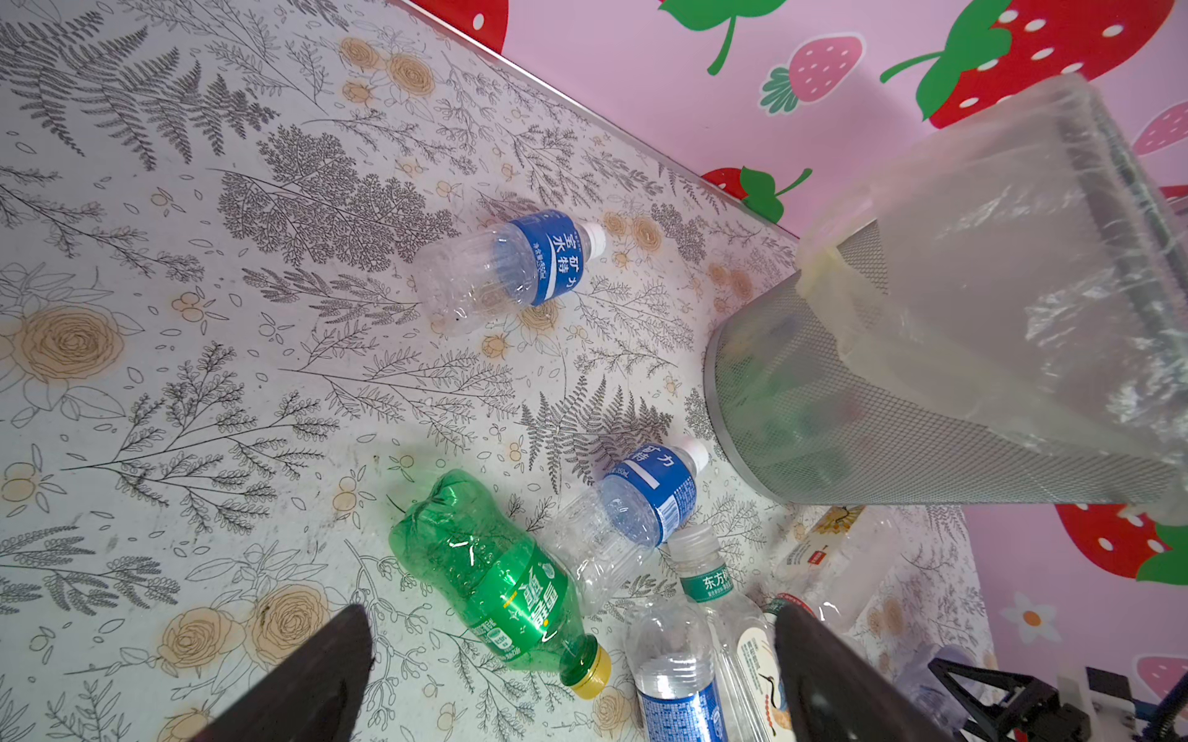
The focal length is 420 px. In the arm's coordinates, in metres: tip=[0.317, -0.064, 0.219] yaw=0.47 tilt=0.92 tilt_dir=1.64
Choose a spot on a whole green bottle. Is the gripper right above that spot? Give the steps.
Whole green bottle: pixel (460, 547)
Where the gripper would land: (435, 587)
Offset right in the picture ≈ 0.008 m
Offset up in the picture ≈ 0.021 m
Picture right, in the arm's axes = (cos(yaw), sin(yaw)) = (cos(0.47), sin(0.47)) = (0.892, 0.453)
Picture up, in the arm's axes = (-sin(yaw), cos(yaw)) = (-0.453, 0.892)
Move = offset right * picture right + offset up * picture up = 0.008 * (0.892, 0.453) + 0.021 * (-0.453, 0.892) = (-0.002, 0.022) m
Goal = tip + move = (0.317, -0.064) + (-0.002, 0.022) = (0.315, -0.042) m
Length of the move = sqrt((-0.002)^2 + 0.022^2) = 0.022 m
Lined up (within 0.02 m)? 0.022 >= 0.02, so no
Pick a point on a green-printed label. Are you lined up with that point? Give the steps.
Green-printed label: pixel (707, 585)
Where the gripper would land: (435, 587)
Offset right in the picture ≈ 0.210 m
Offset up in the picture ≈ -0.006 m
Picture right, in the arm's axes = (cos(yaw), sin(yaw)) = (cos(0.47), sin(0.47)) = (0.892, 0.453)
Picture up, in the arm's axes = (-sin(yaw), cos(yaw)) = (-0.453, 0.892)
Move = offset right * picture right + offset up * picture up = 0.210 * (0.892, 0.453) + (-0.006) * (-0.453, 0.892) = (0.190, 0.090) m
Goal = tip + move = (0.317, -0.064) + (0.190, 0.090) = (0.507, 0.026) m
Length of the move = sqrt(0.190^2 + 0.090^2) = 0.210 m
Lined up (within 0.02 m)? 0.210 >= 0.02, so no
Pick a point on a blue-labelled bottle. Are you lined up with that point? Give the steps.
Blue-labelled bottle: pixel (492, 271)
Where the gripper would land: (435, 587)
Offset right in the picture ≈ 0.011 m
Offset up in the picture ≈ 0.183 m
Picture right, in the arm's axes = (cos(yaw), sin(yaw)) = (cos(0.47), sin(0.47)) = (0.892, 0.453)
Picture up, in the arm's axes = (-sin(yaw), cos(yaw)) = (-0.453, 0.892)
Move = offset right * picture right + offset up * picture up = 0.011 * (0.892, 0.453) + 0.183 * (-0.453, 0.892) = (-0.073, 0.168) m
Goal = tip + move = (0.317, -0.064) + (-0.073, 0.168) = (0.244, 0.104) m
Length of the move = sqrt((-0.073)^2 + 0.168^2) = 0.183 m
Lined up (within 0.02 m)? 0.183 >= 0.02, so no
